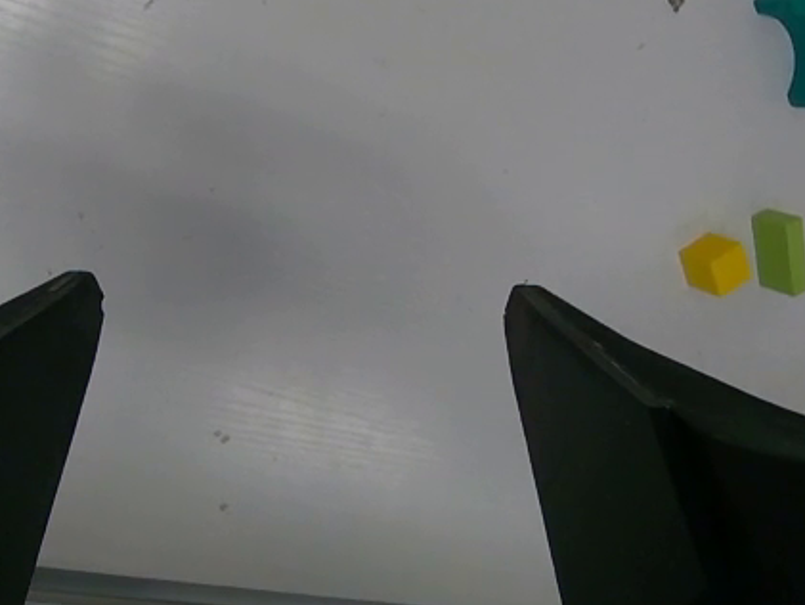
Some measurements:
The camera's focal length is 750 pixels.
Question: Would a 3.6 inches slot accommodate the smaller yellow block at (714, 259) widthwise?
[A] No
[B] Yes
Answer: [B] Yes

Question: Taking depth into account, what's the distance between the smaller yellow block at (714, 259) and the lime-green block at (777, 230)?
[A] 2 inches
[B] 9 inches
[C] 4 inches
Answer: [A] 2 inches

